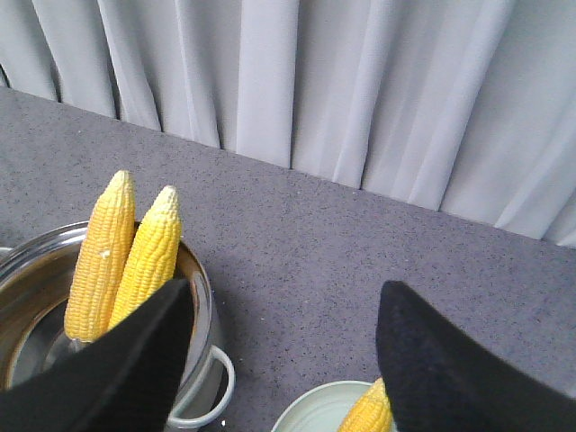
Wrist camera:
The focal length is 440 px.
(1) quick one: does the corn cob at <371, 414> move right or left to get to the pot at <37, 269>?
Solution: left
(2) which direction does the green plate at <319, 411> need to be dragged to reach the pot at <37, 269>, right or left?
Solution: left
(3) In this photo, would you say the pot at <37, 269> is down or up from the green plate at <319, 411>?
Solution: up
